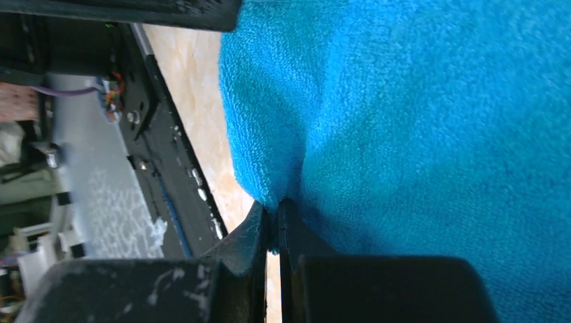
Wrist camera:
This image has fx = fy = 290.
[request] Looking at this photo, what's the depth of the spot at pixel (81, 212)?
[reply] 562 mm
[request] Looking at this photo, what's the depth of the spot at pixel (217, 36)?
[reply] 196 mm
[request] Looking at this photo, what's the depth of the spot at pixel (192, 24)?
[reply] 93 mm
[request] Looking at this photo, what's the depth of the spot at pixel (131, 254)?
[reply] 379 mm
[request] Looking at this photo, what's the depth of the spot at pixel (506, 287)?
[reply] 94 mm
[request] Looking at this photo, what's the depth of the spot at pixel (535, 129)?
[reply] 85 mm
